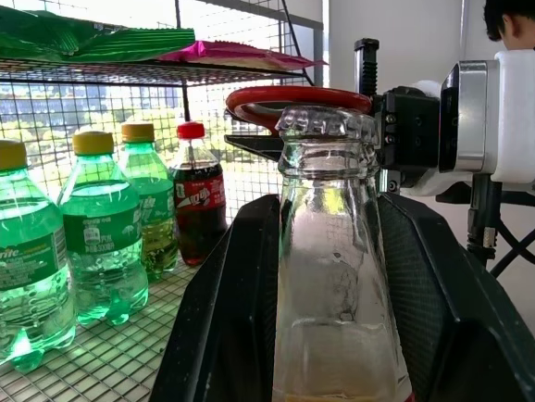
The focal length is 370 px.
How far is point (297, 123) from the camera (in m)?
0.097
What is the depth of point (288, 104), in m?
0.100
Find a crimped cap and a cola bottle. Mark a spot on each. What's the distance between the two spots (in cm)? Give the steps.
Crimped cap: pixel (311, 121), depth ≈ 9.5 cm
Cola bottle: pixel (196, 170), depth ≈ 38.4 cm
Offset across the image ≈ 10.9 cm
Depth offset = 38.4 − 9.5 = 28.9 cm
Distance = √(offset across the image² + depth offset²) = √(10.9² + 28.9²) = 30.9 cm
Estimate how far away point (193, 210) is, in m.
0.389
